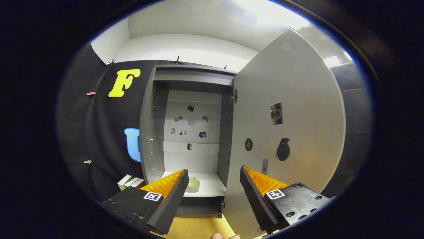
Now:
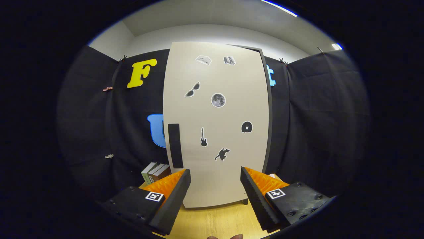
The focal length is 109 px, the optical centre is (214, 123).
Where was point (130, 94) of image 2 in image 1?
[110, 103]
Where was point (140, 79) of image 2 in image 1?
[122, 90]
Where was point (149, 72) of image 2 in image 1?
[131, 84]
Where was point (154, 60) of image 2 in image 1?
[138, 71]
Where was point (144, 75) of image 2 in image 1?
[126, 86]
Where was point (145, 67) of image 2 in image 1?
[128, 77]
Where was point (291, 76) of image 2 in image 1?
hidden
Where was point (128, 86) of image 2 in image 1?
[109, 95]
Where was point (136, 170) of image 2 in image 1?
[113, 180]
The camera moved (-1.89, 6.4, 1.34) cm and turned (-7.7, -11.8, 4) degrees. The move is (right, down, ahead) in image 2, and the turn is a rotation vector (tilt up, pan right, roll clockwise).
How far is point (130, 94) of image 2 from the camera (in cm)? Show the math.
In image 1: (110, 103)
Lens distortion: too large to triangulate
Depth ≈ 65.7 cm
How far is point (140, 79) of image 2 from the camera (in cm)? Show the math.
In image 1: (122, 90)
Lens distortion: too large to triangulate
Depth ≈ 66.2 cm
